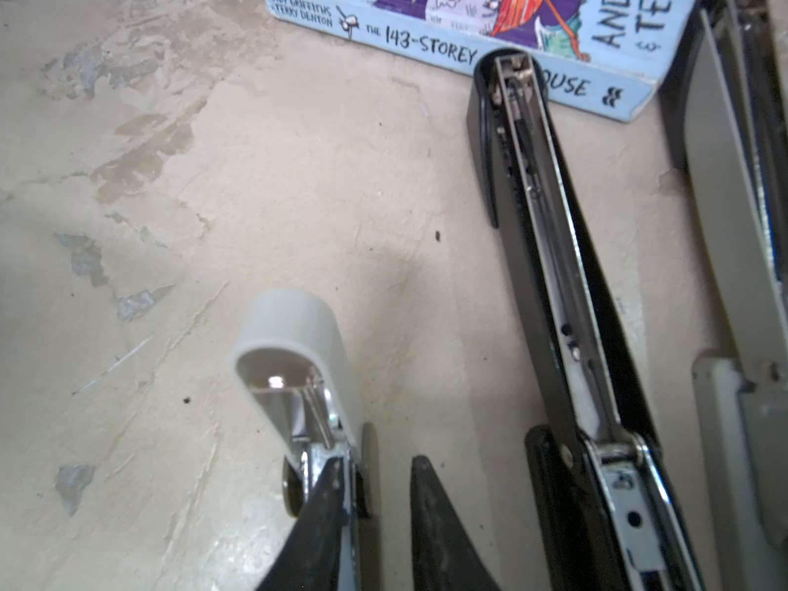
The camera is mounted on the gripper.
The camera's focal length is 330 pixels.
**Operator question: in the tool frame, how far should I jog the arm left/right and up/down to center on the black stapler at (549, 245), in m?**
Go 0.06m to the right and 0.05m up.

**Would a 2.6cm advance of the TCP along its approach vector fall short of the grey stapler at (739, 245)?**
Yes.

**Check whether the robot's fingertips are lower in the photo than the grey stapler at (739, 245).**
Yes.

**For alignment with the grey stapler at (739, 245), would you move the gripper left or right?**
Right!

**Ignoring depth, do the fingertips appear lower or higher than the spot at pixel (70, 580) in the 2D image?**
In the 2D image, the fingertips appear higher than the spot at pixel (70, 580).

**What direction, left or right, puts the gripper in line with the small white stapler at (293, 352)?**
left

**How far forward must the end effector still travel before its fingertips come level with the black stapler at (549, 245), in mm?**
The black stapler at (549, 245): 43mm.

